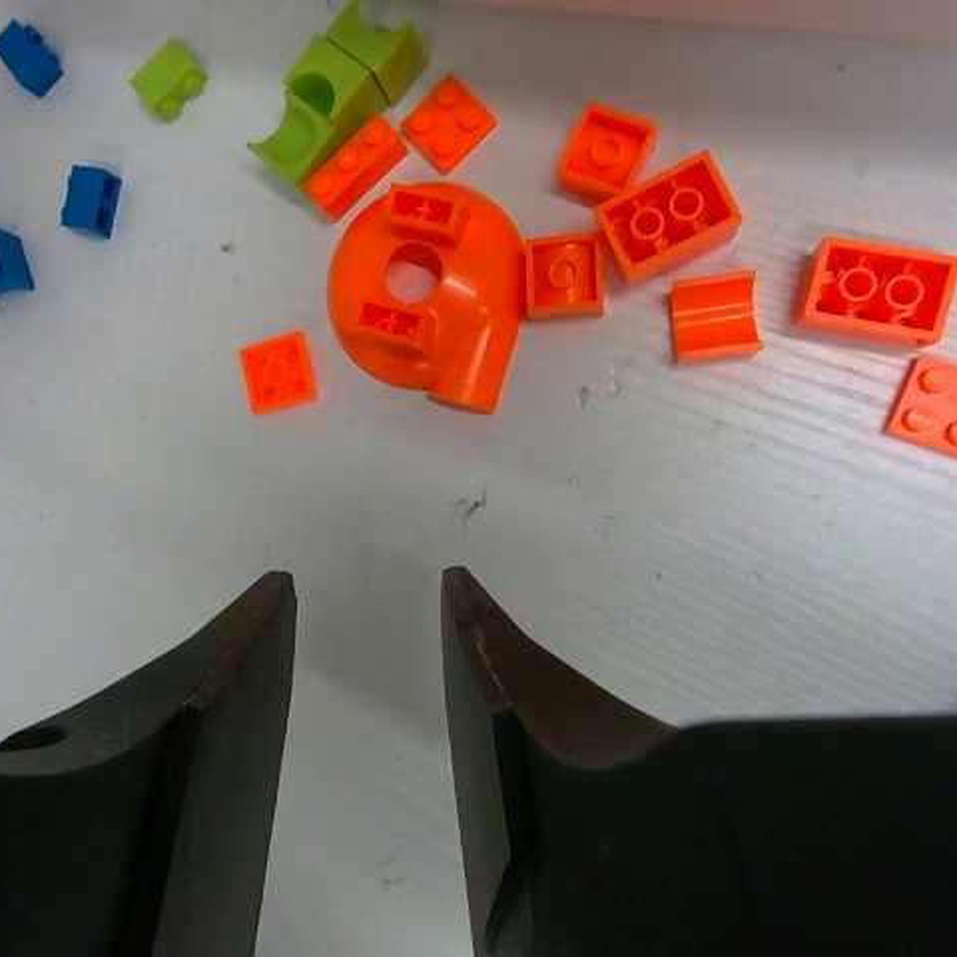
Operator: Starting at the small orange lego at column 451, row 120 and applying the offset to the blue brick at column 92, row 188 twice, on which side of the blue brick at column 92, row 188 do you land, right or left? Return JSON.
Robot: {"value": "left"}
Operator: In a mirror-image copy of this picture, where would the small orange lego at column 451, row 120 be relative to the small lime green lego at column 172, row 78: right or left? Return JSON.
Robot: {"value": "left"}
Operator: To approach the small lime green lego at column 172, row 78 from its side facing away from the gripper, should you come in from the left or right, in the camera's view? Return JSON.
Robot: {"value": "left"}
